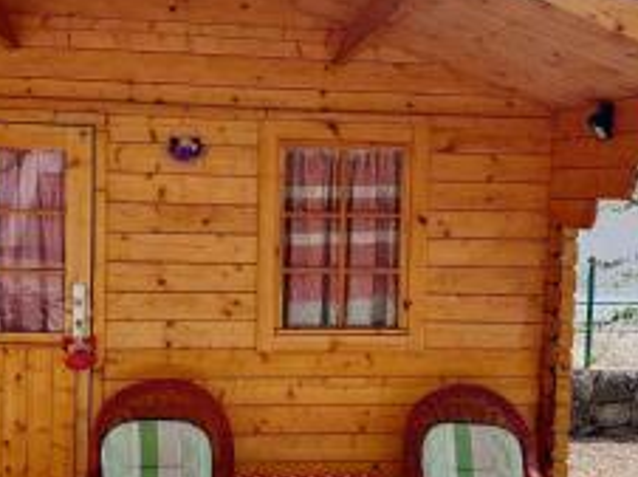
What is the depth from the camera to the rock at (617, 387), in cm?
818.8
